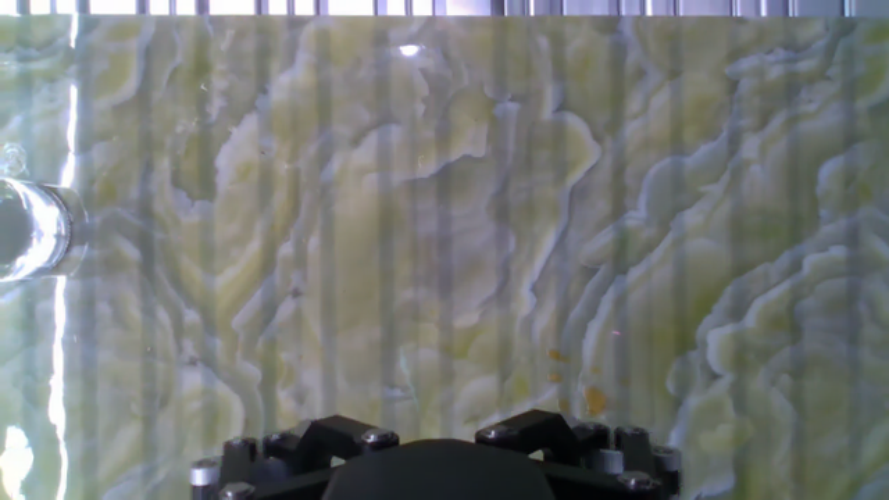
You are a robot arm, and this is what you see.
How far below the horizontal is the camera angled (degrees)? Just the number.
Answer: 89
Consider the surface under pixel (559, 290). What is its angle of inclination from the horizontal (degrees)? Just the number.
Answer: 0
